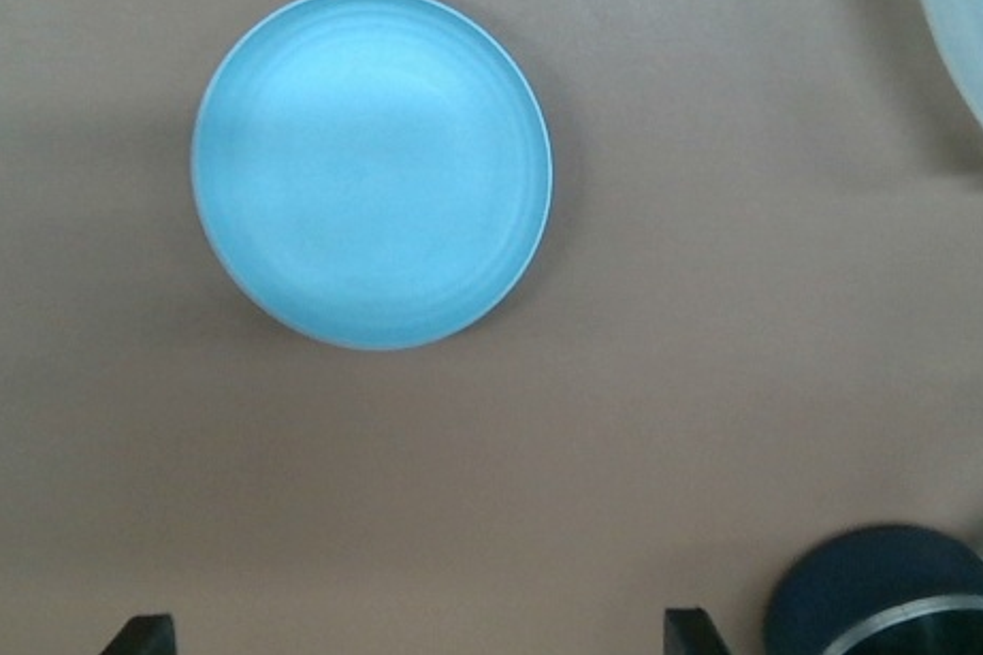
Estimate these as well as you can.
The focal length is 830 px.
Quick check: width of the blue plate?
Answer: 20.2 cm
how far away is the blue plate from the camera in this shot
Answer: 46.6 cm
